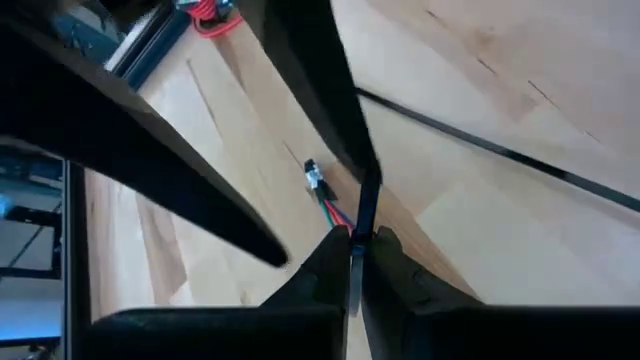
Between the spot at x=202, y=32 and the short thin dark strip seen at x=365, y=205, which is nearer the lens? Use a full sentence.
Of the short thin dark strip seen at x=365, y=205 and the spot at x=202, y=32, nearest the camera position is the short thin dark strip seen at x=365, y=205.

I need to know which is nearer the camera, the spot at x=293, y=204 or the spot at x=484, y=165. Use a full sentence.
Measured from the camera, the closer of the spot at x=293, y=204 and the spot at x=484, y=165 is the spot at x=484, y=165.

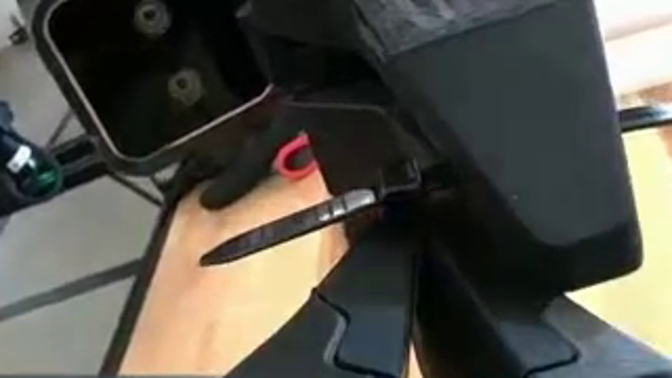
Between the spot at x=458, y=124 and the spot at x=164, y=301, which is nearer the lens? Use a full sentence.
Of the spot at x=164, y=301 and the spot at x=458, y=124, nearest the camera position is the spot at x=458, y=124.

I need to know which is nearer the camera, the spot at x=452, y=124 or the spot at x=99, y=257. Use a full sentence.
Measured from the camera, the closer of the spot at x=452, y=124 and the spot at x=99, y=257 is the spot at x=452, y=124.

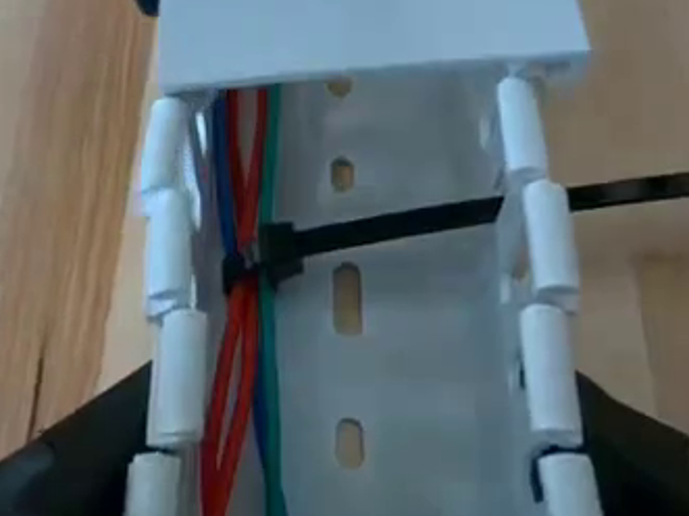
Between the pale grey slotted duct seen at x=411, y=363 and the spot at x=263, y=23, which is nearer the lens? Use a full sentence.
Of the spot at x=263, y=23 and the pale grey slotted duct seen at x=411, y=363, nearest the camera position is the spot at x=263, y=23.

